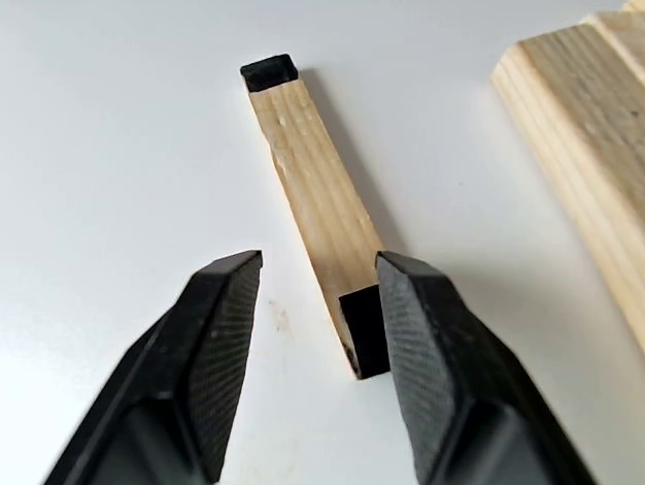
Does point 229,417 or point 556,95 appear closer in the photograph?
point 229,417

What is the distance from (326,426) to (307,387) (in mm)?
13

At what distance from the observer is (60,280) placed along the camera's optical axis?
0.409 ft

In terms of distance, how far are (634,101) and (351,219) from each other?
0.378 ft

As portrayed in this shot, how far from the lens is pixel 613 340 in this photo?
0.106 m

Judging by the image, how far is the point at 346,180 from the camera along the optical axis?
0.124m

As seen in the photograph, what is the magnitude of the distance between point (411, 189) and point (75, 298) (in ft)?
0.464

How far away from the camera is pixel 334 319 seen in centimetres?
10.4

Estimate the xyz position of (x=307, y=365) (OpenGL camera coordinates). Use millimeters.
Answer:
(-5, -42, -104)

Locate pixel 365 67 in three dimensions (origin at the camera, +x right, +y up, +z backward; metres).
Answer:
(0.021, 0.087, -0.158)

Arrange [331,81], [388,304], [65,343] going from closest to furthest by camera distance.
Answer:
1. [388,304]
2. [65,343]
3. [331,81]

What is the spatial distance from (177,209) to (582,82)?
17.0 centimetres

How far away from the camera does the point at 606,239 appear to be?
106 mm

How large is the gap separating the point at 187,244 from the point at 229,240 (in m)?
0.017

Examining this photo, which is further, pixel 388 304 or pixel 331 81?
pixel 331 81

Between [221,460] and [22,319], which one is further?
[22,319]

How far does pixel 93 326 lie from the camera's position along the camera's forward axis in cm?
11.7

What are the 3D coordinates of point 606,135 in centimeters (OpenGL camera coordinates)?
(10.1, 3.8, -11.3)

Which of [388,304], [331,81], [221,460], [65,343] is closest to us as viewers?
[221,460]

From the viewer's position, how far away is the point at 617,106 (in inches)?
4.63

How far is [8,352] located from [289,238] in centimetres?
11.4

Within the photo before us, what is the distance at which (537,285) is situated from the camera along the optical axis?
11.4 cm

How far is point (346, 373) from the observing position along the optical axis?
0.102m
